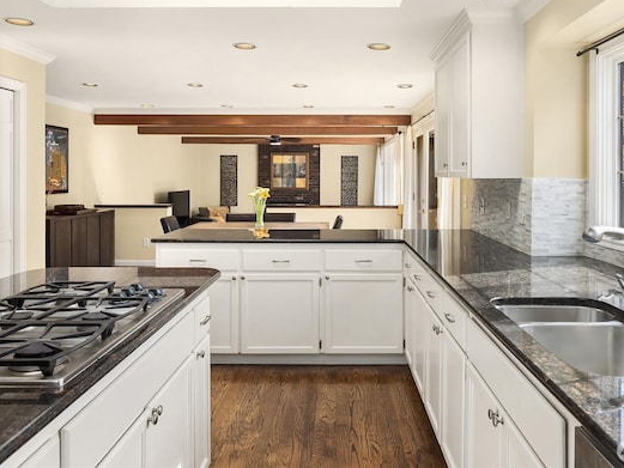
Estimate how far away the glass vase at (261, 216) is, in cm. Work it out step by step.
Endpoints: (263, 202), (261, 227)
Physical size: about 22.7 cm
Apparent size = sqrt((263 - 261)^2 + (227 - 202)^2) = 25 px
Focal length: about 580 px
Depth = focal length * physical size / apparent size = 580 * 22.7 / 25 = 526.6 cm
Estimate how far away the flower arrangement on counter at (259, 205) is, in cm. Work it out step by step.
Endpoints: (258, 186), (263, 227)
Physical size: about 37.8 cm
Apparent size = sqrt((263 - 258)^2 + (227 - 186)^2) = 41 px
Depth = focal length * physical size / apparent size = 580 * 37.8 / 41 = 534.7 cm
